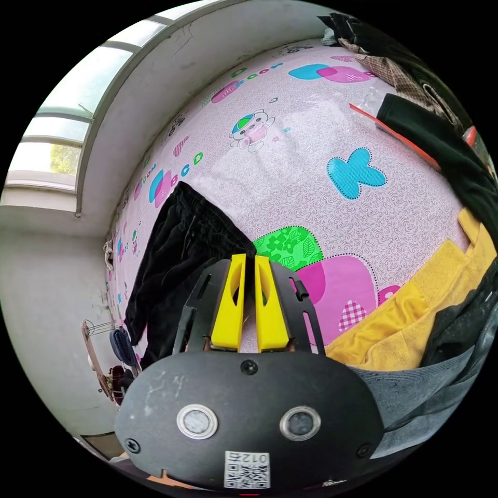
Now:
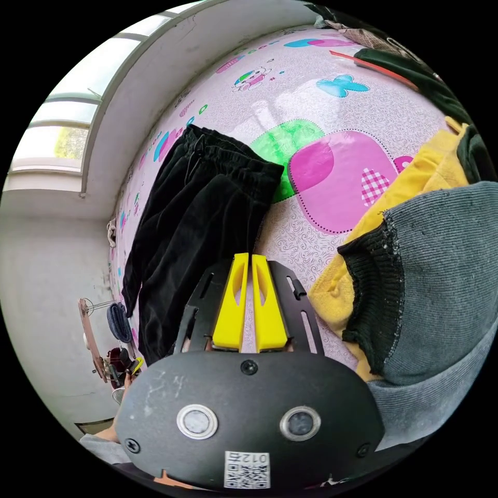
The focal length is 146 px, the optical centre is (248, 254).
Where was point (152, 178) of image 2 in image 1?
[149, 225]
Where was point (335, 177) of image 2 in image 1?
[321, 306]
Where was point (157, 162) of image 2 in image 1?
[153, 205]
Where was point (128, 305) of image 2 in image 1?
[133, 336]
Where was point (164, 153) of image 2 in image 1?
[159, 200]
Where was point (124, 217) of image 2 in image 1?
[121, 246]
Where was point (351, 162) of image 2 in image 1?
[339, 294]
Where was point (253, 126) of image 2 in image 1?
[253, 219]
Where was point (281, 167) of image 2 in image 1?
hidden
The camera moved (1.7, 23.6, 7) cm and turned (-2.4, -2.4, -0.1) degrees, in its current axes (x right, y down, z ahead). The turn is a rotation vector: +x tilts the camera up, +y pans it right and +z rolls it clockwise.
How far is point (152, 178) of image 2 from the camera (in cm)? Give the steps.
Match in image 1: (149, 225)
Lens distortion: too large to triangulate
Depth by eye ~ 68.4 cm
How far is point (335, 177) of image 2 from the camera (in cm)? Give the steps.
Match in image 1: (321, 306)
Lens distortion: too large to triangulate
Depth by eye ~ 21.1 cm
